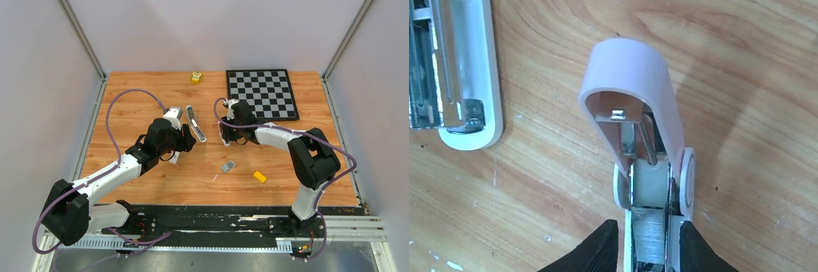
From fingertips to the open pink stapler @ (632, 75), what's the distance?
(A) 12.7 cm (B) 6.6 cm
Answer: (B) 6.6 cm
